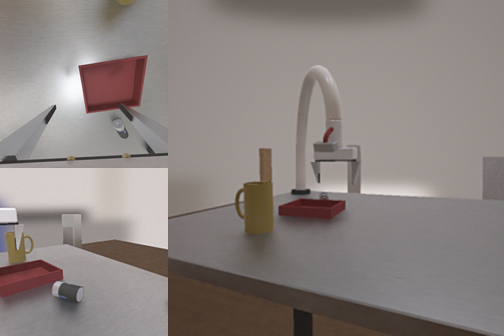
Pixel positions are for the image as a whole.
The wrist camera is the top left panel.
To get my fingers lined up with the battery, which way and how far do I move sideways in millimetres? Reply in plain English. The side offset from the fingertips to the battery works out to 115 mm right.
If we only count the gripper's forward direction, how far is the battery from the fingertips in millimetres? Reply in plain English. Along the gripper's pointing direction, the battery lies ahead of the fingertips by 58 mm.
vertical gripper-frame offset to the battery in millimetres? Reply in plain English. Relative to where the jaws point in the wrist view, the battery is 131 mm down.
